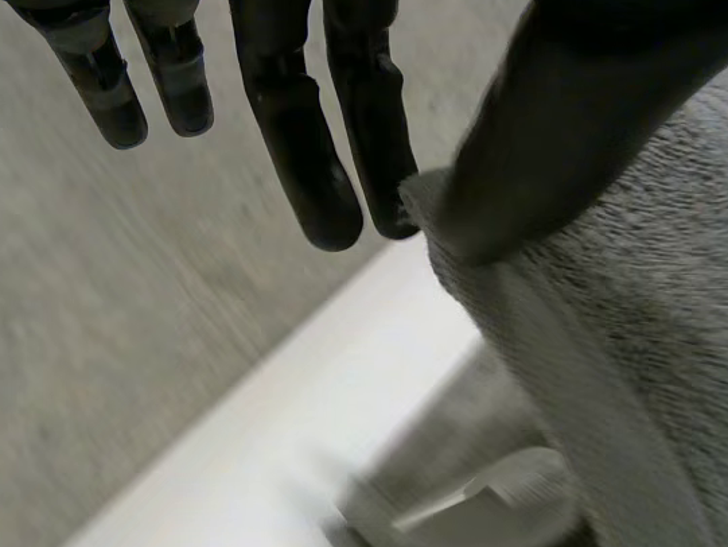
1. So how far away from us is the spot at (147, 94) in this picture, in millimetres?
574
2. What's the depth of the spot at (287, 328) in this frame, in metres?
0.634
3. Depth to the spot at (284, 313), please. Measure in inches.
24.9
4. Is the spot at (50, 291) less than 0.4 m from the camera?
no
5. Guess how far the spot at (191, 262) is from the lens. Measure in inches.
23.1
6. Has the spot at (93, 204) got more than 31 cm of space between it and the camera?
yes
